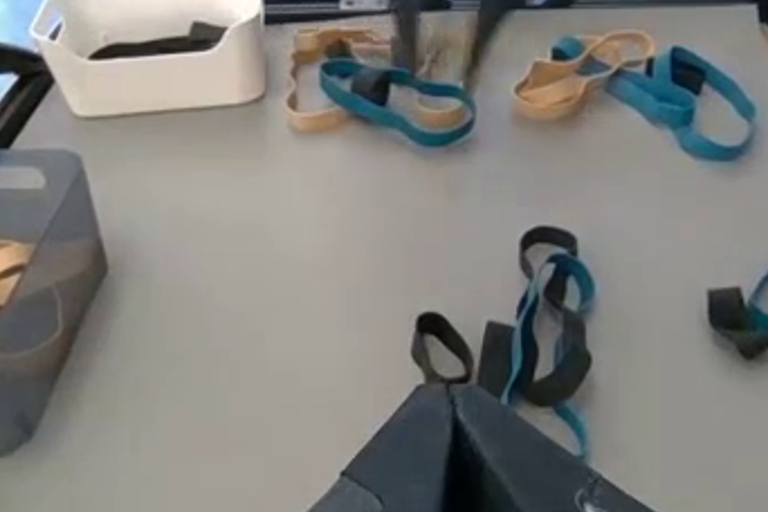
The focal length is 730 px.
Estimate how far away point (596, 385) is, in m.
0.42
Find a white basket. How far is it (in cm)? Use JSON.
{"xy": [115, 5], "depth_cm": 72.0}
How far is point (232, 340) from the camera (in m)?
0.46
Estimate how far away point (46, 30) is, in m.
0.64
